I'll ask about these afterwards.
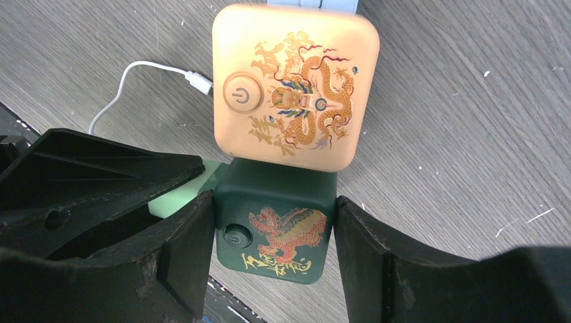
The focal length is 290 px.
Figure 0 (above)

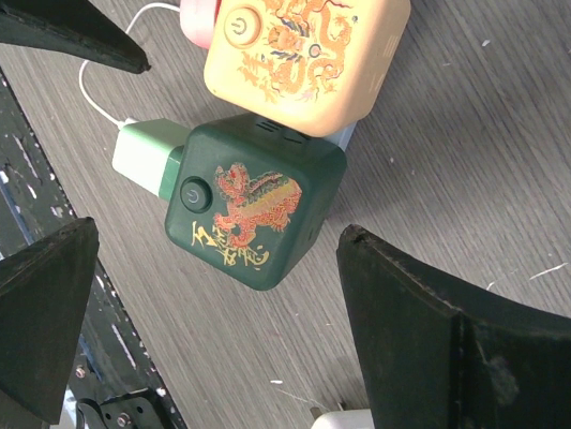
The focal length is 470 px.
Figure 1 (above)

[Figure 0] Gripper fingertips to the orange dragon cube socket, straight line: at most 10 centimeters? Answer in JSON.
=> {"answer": true}
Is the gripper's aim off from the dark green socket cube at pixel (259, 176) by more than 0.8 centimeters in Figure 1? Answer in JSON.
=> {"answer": true}
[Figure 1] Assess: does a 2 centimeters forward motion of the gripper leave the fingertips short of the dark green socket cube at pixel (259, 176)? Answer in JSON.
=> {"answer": true}
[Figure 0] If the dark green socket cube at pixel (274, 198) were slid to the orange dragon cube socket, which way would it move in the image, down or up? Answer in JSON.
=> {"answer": "up"}
